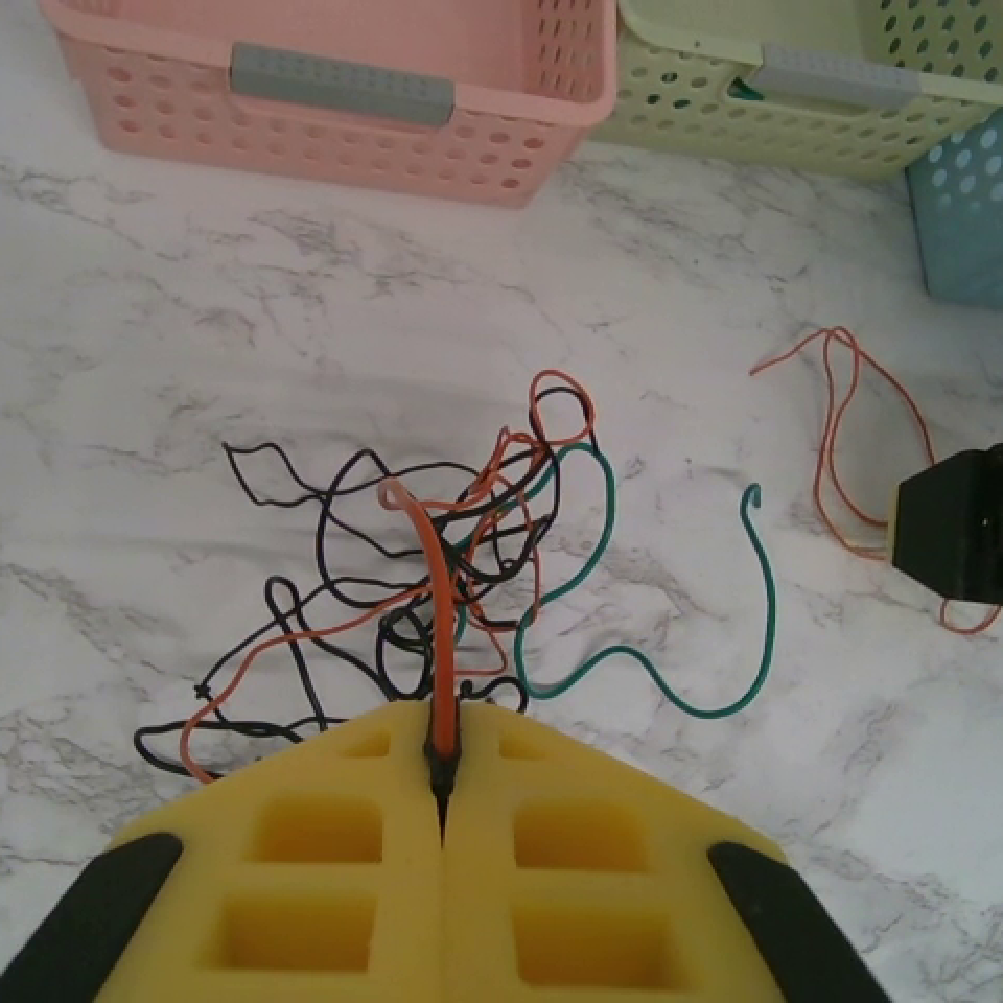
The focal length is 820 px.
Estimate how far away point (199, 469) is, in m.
0.325
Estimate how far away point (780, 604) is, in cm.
37.2
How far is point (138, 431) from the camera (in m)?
0.323
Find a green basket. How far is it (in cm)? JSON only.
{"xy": [813, 84], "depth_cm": 34.7}
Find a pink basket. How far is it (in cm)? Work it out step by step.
Position in the image: (452, 99)
Edges: (90, 103), (611, 103)
Size in pixels = 611 - 90 = 521 px
Real size ~ 20.1 cm
Distance = focal length * real size / size in pixels = 820 * 20.1 / 521 = 31.6 cm
